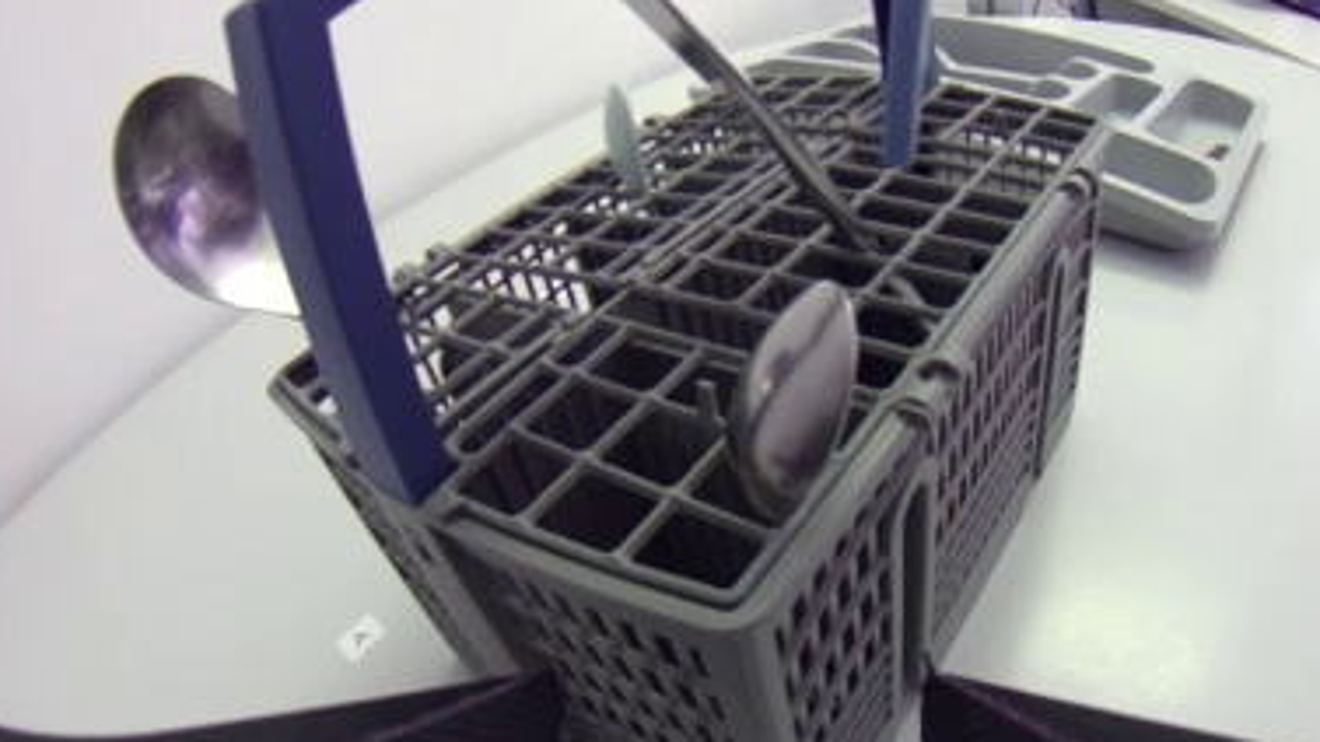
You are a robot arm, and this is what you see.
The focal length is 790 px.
Looking at this photo, what's the depth of the round ladle bowl at pixel (194, 173)?
(A) 12.9 cm
(B) 22.6 cm
(A)
What's your best estimate of how long the spoon at pixel (796, 386) is?
(A) 3.3 cm
(B) 7.0 cm
(C) 10.2 cm
(D) 4.8 cm
(A)
depth from camera for the spoon at pixel (796, 386)
(A) 5.3 cm
(B) 11.0 cm
(B)
